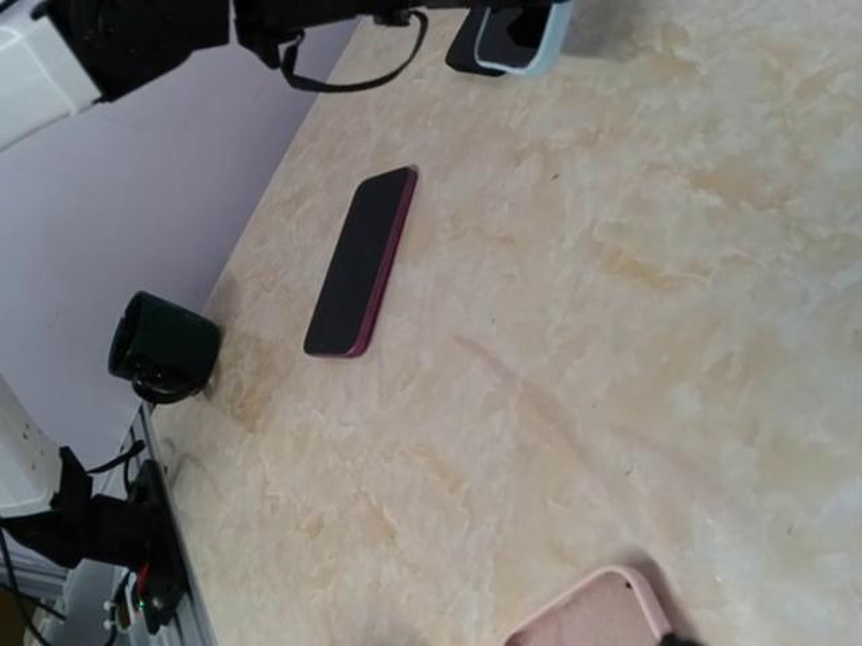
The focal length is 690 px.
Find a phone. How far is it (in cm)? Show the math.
Position in the image: (354, 283)
Opposite edges: (332, 356), (389, 172)
Size in the image = sqrt((389 - 332)^2 + (356 - 172)^2) = 193 px
True size: about 14.6 cm
Depth = focal length * true size / size in the image = 690 * 14.6 / 193 = 52.2 cm
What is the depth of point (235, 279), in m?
0.701
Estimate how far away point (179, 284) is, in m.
0.766
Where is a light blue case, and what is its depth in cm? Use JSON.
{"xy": [546, 57], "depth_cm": 33.6}
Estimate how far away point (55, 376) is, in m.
0.740
